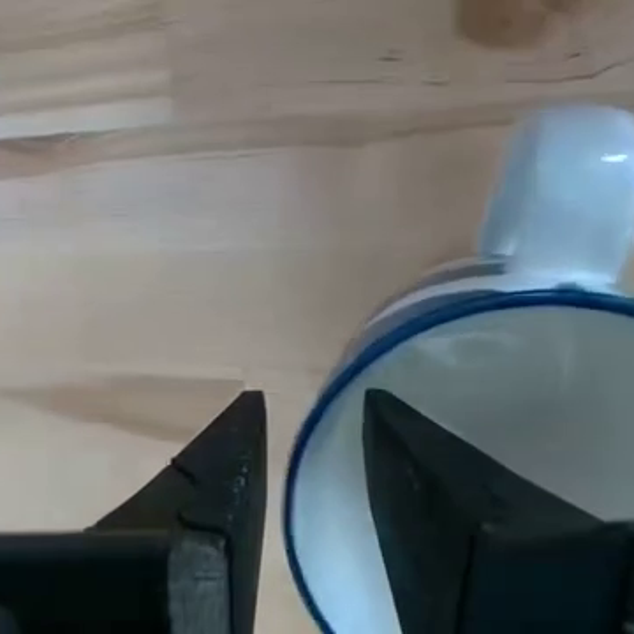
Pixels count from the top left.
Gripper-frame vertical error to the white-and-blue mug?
Up: 0.009 m.
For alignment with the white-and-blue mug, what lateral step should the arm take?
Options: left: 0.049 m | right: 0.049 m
right: 0.049 m
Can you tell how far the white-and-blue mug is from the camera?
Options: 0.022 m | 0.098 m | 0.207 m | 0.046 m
0.098 m
